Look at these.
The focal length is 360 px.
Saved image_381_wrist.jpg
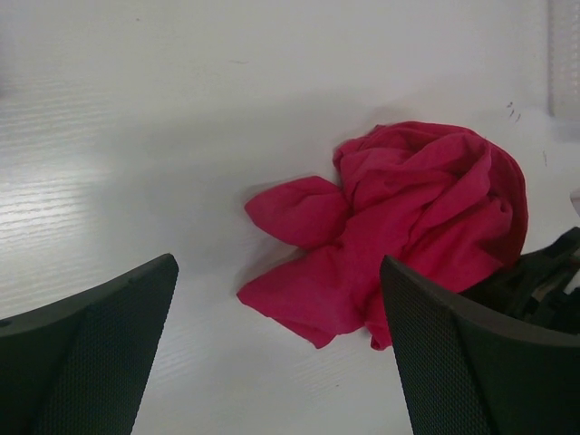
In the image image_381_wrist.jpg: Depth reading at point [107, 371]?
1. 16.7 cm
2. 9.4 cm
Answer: 2
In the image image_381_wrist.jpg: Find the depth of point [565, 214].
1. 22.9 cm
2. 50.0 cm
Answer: 2
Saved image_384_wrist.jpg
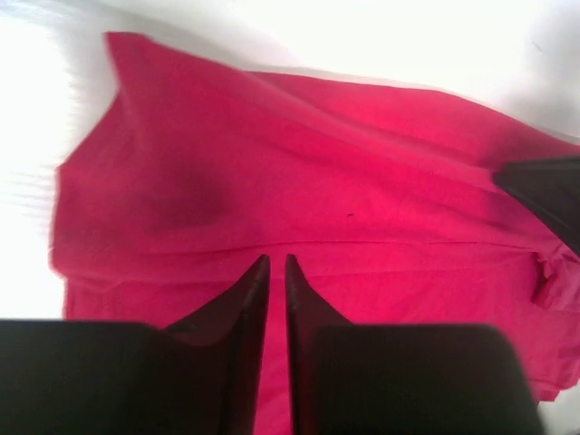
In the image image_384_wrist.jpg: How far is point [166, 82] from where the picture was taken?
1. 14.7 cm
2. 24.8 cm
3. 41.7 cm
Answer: 1
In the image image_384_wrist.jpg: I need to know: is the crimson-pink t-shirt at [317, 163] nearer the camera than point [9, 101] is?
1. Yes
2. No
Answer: 2
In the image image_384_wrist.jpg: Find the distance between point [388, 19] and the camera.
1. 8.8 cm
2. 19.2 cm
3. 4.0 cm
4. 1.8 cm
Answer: 2
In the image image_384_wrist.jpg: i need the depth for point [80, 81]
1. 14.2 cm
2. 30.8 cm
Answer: 1
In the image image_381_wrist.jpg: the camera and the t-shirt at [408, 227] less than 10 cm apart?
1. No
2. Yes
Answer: 1
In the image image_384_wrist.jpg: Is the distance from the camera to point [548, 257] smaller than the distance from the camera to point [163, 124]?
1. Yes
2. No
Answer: 2
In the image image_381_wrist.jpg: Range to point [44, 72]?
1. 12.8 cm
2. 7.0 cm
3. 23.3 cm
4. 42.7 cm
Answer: 3
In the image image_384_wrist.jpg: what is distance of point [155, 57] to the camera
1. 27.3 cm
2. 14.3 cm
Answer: 2
